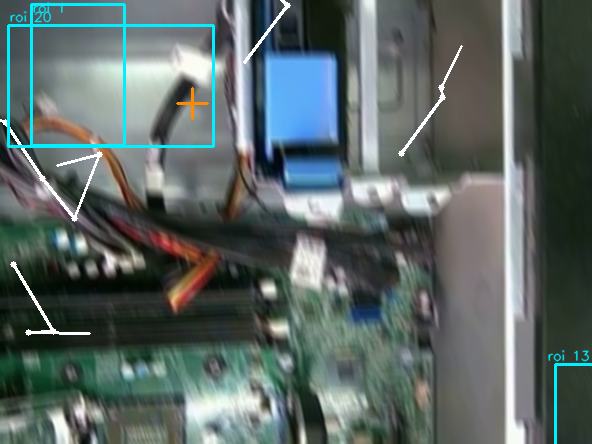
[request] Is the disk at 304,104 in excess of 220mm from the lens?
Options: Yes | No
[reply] No
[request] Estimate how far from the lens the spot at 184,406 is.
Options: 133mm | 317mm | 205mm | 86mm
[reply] 317mm
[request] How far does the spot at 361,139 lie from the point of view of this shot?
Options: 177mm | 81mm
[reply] 177mm
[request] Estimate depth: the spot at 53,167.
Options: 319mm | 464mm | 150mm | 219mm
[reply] 319mm
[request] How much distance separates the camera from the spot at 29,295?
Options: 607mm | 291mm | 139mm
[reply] 291mm
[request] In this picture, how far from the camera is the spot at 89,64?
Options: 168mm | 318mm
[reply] 318mm
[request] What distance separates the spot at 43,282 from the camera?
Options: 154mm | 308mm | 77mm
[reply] 308mm
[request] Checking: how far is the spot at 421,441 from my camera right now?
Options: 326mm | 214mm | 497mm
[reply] 326mm
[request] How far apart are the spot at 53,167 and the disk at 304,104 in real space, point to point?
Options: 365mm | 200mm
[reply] 200mm
